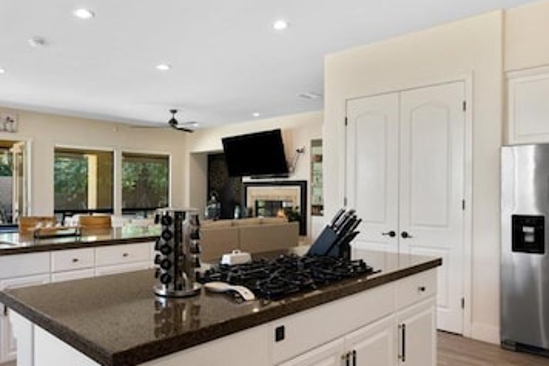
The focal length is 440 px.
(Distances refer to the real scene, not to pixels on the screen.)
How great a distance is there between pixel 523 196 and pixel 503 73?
1043 millimetres

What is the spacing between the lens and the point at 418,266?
2.52 m

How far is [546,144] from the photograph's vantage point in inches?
147

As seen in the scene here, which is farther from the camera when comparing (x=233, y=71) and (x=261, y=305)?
(x=233, y=71)

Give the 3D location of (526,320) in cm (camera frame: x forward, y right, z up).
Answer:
(378, 189, -107)

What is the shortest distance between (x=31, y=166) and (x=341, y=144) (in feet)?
18.7

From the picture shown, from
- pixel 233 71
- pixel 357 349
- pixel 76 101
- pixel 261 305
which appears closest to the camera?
pixel 261 305

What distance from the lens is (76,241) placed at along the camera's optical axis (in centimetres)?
315

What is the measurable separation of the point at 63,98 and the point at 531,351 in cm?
655

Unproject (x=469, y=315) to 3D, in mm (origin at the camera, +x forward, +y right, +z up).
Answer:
(4128, 1623, -1149)

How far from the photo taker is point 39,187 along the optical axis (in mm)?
7586

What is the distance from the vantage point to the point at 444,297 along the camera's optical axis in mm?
4258

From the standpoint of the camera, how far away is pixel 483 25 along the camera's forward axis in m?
4.14

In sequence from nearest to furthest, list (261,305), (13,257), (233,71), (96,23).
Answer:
(261,305) → (13,257) → (96,23) → (233,71)

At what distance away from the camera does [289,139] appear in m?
8.90

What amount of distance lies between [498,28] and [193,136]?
291 inches

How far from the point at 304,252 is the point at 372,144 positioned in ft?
7.07

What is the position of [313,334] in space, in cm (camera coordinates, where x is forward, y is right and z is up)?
(173, 14, -58)

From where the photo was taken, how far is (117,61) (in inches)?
194

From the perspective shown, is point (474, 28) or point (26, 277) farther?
point (474, 28)

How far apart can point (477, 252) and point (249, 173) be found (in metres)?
5.67

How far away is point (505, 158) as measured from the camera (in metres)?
3.89

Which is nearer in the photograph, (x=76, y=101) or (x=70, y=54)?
(x=70, y=54)
